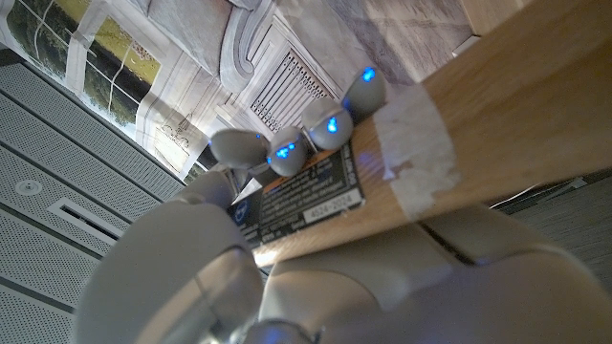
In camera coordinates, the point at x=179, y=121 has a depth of 61.3 cm.
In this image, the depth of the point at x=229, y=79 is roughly 55.4 cm.
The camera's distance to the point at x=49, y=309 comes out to 86.6 cm.
